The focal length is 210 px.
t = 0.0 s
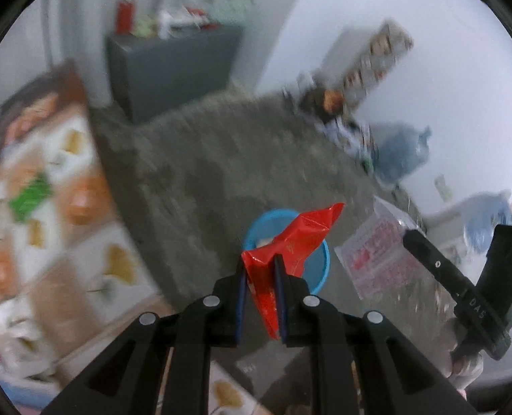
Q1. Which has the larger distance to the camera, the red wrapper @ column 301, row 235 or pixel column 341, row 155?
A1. pixel column 341, row 155

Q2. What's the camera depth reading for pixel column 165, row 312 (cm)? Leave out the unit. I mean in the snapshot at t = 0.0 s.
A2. 18

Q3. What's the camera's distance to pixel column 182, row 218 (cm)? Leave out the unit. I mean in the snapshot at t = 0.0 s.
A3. 68

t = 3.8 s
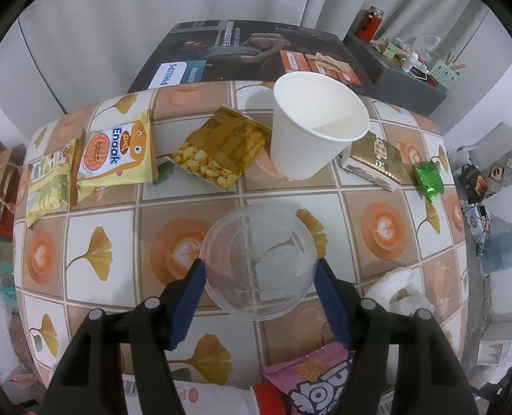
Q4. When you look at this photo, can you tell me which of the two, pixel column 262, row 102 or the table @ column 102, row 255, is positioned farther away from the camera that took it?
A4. pixel column 262, row 102

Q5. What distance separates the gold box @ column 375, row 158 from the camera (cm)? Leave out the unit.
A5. 19

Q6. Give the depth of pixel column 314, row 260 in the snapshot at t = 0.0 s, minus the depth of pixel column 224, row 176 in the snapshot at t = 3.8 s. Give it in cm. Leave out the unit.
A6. 41

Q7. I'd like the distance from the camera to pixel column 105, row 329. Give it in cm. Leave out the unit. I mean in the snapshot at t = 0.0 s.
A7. 14

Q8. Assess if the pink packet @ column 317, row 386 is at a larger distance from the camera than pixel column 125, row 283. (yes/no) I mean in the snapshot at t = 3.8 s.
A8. no

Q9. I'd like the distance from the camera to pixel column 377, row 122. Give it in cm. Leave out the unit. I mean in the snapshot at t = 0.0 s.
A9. 111

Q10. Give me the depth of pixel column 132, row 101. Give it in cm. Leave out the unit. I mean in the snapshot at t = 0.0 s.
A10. 62

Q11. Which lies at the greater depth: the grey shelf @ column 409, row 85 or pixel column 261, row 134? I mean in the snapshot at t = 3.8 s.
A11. grey shelf @ column 409, row 85

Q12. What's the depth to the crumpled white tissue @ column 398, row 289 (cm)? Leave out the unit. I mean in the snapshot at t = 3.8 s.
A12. 17

